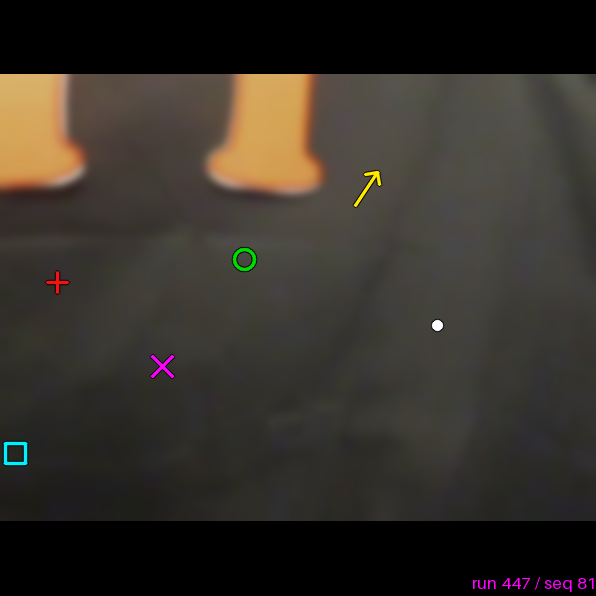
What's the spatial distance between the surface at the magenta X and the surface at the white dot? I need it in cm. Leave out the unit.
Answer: 49.4
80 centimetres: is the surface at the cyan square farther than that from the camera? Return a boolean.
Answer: false
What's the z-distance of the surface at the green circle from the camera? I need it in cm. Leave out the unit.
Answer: 63.4
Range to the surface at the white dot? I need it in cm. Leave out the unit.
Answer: 78.8
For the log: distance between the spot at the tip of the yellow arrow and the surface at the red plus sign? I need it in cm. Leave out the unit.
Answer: 51.5
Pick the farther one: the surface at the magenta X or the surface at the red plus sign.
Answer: surface at the magenta X
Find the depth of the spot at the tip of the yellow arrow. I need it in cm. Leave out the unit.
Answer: 68.2
